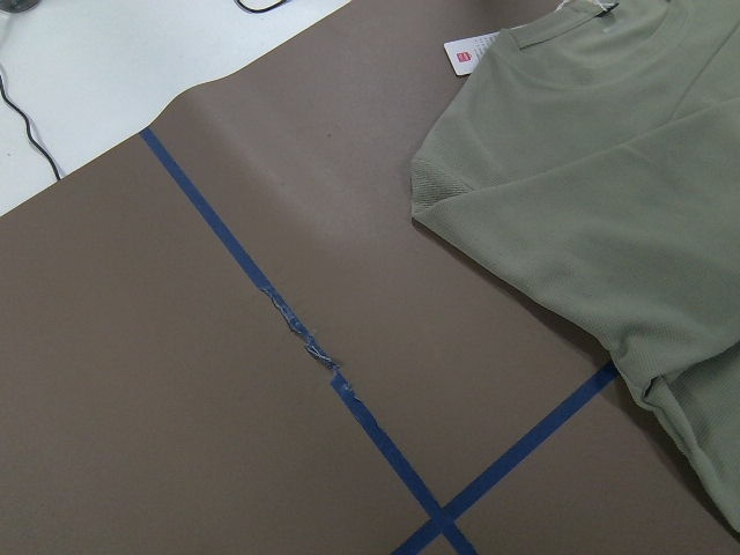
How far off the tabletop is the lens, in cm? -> ~36.5 cm
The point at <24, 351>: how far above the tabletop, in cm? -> ~0.0 cm
